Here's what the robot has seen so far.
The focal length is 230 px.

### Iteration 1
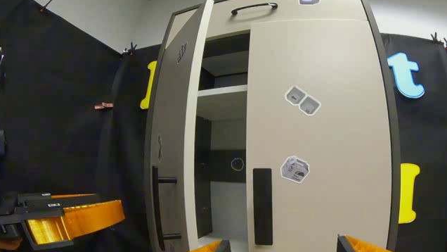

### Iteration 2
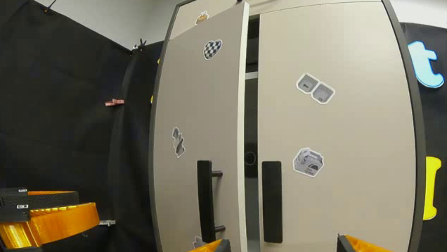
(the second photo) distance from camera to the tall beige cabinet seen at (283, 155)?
329 mm, roughly.
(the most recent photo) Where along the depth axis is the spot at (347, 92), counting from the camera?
Roughly 297 mm.
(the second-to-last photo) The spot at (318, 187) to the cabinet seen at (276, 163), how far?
That's roughly 77 mm.
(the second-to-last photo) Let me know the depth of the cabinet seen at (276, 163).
Roughly 331 mm from the viewpoint.
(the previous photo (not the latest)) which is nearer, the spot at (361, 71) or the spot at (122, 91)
The spot at (361, 71) is closer to the camera.
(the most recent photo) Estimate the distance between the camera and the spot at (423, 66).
I'd say 688 mm.
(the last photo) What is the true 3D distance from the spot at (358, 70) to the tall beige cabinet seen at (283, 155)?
Straight line: 195 mm.
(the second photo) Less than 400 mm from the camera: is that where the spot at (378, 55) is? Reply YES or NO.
YES
